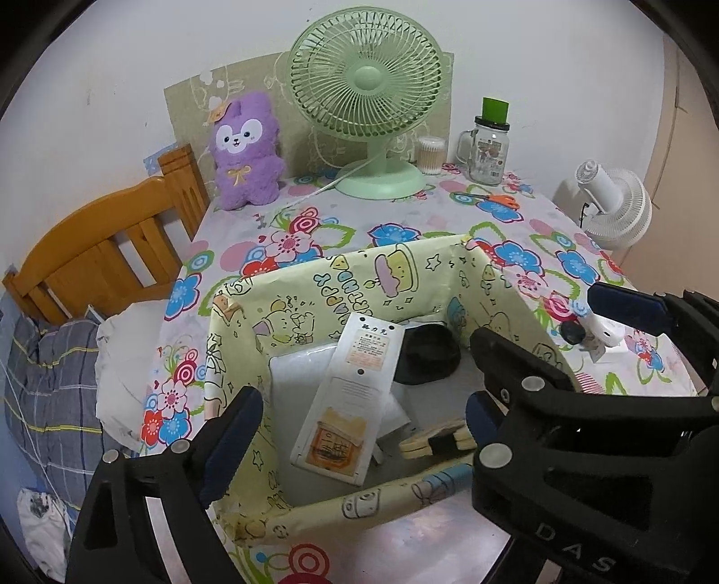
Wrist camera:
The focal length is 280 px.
Is the surface at (413,123) nearer the camera than the yellow box at (313,286) is? Yes or no? Answer: no
Compute the depth of the surface at (227,503) in camera coordinates. Give it in cm. Answer: Depth: 8.8 cm.
depth of the surface at (228,152)
Give it in cm. Answer: Somewhere near 37.6 cm.
In terms of distance to the camera, which is greater: the surface at (417,166) or the surface at (525,435)? Answer: Probably the surface at (417,166).
Relative to the camera, is the surface at (474,193) farther off than the surface at (569,276)? Yes or no? Answer: yes
Based on this photo, what's the distance between the surface at (474,193) and the yellow box at (313,286)? Give it in cm. Answer: Around 41.2 cm, point to point.
What is the distance between the surface at (569,276) and the surface at (227,503), measured point to point? Give it in cm. Answer: Estimated: 42.9 cm.
